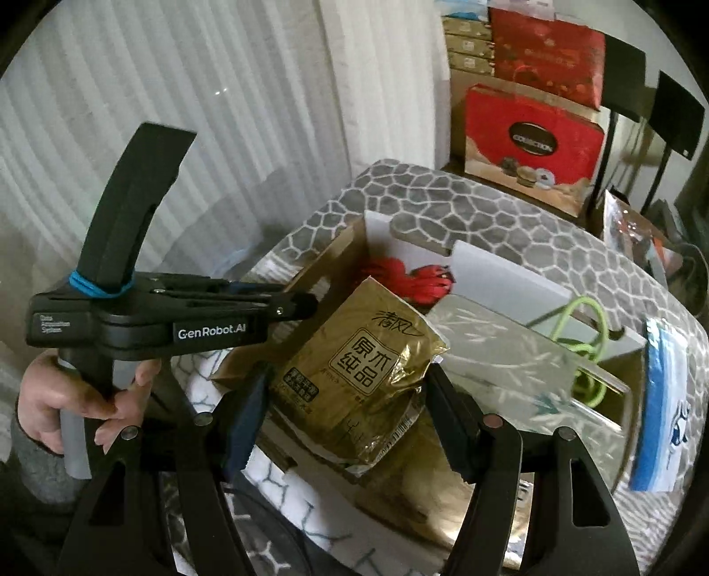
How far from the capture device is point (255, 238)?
20.89 inches

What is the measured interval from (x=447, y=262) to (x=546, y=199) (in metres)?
0.56

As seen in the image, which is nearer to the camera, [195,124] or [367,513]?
[367,513]

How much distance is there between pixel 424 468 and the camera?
0.11 m

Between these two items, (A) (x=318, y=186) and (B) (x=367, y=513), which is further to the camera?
(A) (x=318, y=186)

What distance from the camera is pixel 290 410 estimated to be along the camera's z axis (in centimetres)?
9.7

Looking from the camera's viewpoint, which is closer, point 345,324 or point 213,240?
point 345,324

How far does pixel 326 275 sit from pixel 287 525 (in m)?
0.20

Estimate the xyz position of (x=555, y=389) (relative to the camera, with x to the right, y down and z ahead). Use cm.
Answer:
(11.4, 5.2, 11.2)

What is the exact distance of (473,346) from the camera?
0.14m

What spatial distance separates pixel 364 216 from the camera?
214 mm

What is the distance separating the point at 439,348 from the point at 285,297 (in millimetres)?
102

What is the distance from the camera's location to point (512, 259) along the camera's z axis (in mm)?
233

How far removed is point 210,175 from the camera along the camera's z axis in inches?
15.45

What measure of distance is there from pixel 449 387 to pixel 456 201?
26.3 centimetres

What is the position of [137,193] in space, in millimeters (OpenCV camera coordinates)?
(-87, -42, 82)

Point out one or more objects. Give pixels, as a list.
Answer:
- cardboard box (621,355)

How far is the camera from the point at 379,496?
0.10 meters
